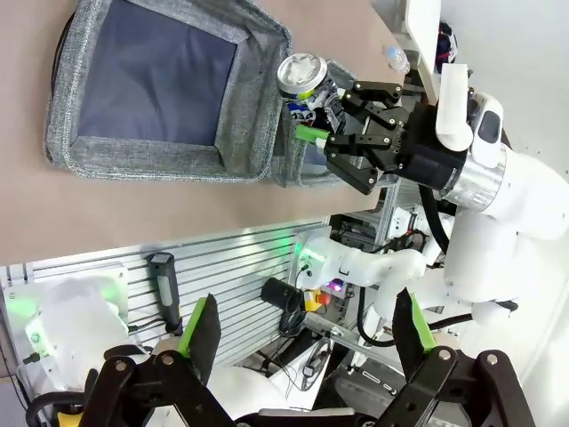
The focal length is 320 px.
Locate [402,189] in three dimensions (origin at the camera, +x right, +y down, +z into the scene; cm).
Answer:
(78.2, -19.9, 209.6)

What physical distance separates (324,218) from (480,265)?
2.645ft

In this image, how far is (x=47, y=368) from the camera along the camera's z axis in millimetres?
381

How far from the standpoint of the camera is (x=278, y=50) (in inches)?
16.32

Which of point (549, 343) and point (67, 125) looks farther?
point (549, 343)

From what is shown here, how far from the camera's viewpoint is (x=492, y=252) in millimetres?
345

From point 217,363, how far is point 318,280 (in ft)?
1.403

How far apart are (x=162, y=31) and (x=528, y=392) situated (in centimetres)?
416.1

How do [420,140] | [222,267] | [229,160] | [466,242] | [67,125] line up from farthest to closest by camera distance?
[222,267] → [229,160] → [466,242] → [420,140] → [67,125]

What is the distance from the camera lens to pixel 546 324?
8.367 ft

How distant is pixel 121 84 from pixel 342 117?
25.6 centimetres

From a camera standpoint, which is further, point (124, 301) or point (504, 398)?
point (124, 301)

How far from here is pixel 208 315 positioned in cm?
12.9

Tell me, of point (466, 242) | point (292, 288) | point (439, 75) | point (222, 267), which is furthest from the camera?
point (439, 75)

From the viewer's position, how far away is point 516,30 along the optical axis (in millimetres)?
2124

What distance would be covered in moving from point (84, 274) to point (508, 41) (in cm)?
362.8

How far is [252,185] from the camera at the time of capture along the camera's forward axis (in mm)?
558

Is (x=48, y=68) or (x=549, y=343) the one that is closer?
(x=48, y=68)

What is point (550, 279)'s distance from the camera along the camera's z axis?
8.260ft

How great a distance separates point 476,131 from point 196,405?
30.7 cm

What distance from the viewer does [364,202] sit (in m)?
1.056

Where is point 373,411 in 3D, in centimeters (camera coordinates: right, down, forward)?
(98.5, 219.7, 312.5)

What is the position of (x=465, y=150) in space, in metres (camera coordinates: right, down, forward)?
(0.175, -0.066, 0.279)
